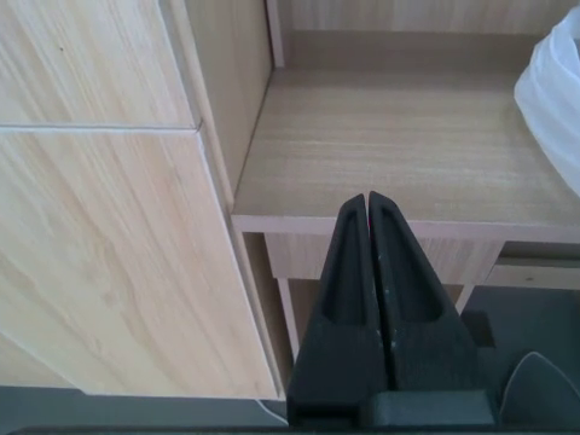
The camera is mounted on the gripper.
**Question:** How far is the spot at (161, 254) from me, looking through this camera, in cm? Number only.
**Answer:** 50.7

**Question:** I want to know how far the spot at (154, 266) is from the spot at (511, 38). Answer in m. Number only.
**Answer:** 0.655

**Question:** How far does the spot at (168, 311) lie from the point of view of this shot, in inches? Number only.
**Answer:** 23.4

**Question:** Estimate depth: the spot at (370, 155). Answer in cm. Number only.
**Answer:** 49.3

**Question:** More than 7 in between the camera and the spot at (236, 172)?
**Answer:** Yes.

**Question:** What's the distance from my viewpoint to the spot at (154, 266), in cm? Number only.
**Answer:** 52.3

